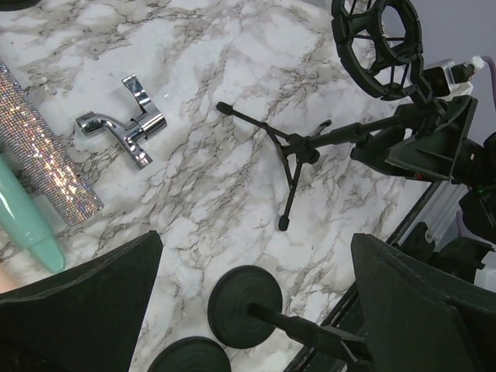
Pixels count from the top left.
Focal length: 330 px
- left or right for the glitter mic near <25, 132>
A. left
B. right
- A.
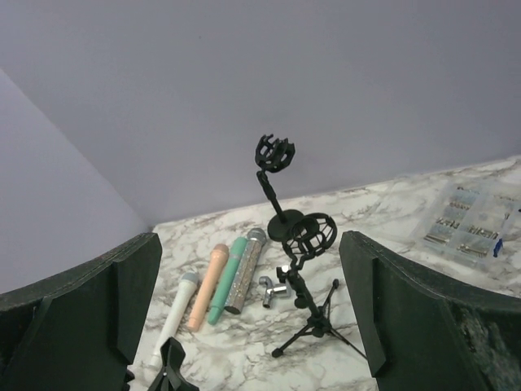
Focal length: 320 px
- left or right for the black tripod stand near <312, 235>
A. left
B. right
- B.
